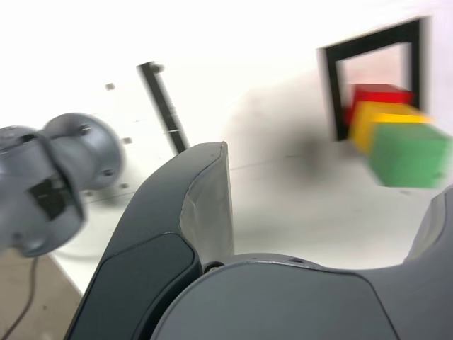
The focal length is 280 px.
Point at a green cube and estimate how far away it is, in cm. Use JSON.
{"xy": [409, 155], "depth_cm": 19.6}
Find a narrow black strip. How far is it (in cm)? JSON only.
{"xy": [148, 70], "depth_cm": 30.3}
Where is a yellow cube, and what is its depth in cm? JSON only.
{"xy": [371, 112], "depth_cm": 23.8}
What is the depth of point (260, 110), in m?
0.313
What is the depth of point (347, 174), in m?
0.341
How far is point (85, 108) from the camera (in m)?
0.330
